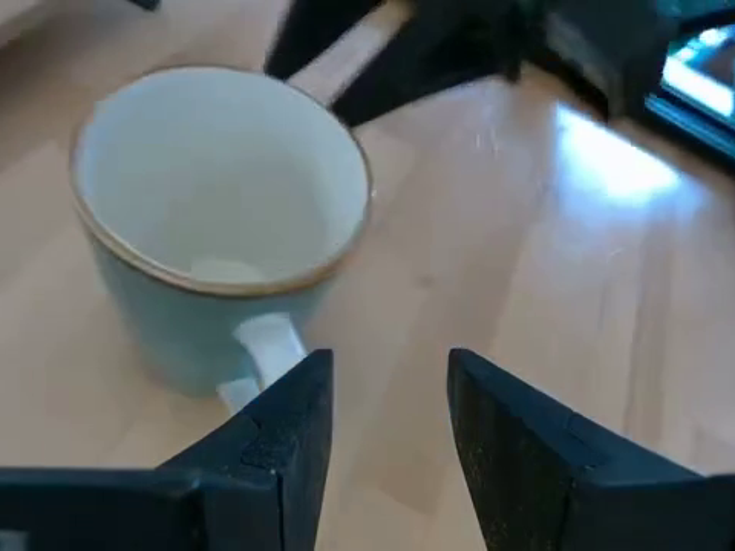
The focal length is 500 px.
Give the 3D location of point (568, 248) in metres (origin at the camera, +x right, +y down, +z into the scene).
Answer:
(0.150, -0.020, 0.378)

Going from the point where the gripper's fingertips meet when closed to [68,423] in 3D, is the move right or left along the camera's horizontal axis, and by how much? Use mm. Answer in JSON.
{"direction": "left", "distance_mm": 135}

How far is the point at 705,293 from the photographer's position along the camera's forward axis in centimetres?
40.3

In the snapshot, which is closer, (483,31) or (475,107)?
(483,31)

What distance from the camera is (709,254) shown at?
0.434 meters

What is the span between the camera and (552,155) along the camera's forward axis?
0.436 m

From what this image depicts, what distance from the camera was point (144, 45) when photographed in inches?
13.67

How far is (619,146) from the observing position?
1.579 ft

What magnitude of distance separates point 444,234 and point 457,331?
7.3cm

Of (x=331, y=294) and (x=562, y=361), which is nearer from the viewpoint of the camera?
(x=331, y=294)

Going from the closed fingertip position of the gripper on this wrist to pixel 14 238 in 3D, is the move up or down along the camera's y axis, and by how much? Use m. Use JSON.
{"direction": "up", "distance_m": 0.039}

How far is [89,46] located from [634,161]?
18.37 inches

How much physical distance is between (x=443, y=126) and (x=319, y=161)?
250 millimetres

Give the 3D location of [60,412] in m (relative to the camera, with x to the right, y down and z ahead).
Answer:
(-0.135, 0.060, 0.209)

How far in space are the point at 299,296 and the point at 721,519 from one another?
117 mm

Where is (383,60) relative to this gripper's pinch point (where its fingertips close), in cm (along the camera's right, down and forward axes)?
(0.1, -9.9, 7.2)

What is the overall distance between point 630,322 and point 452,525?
8.08 inches

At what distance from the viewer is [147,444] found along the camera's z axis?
0.214 meters

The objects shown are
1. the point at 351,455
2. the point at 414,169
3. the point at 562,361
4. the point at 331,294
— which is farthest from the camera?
the point at 414,169

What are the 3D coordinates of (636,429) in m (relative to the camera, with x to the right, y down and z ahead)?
(0.164, 0.094, 0.308)

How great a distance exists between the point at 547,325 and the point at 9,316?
304mm

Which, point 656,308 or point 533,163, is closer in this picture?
point 656,308

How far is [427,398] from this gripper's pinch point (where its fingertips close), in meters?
0.171

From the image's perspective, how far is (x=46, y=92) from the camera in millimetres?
296

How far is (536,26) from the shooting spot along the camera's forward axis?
16.8 centimetres

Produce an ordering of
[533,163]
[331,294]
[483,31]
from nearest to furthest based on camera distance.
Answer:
[483,31] < [331,294] < [533,163]

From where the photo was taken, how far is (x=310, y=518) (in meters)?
0.076
